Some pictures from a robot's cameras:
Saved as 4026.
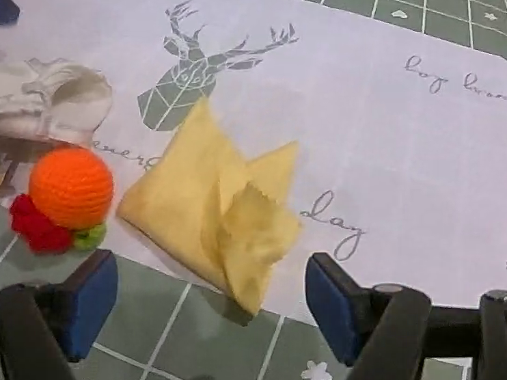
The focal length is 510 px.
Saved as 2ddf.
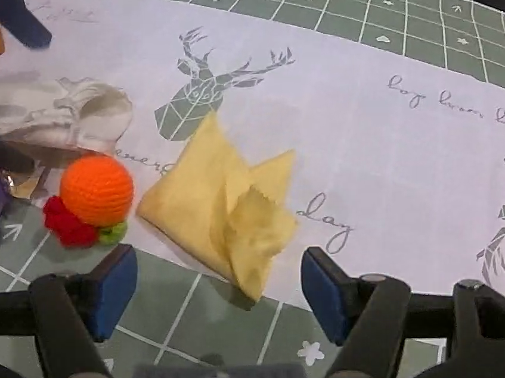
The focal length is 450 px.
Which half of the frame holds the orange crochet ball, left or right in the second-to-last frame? left
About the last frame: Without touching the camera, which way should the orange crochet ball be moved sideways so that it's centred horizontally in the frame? right
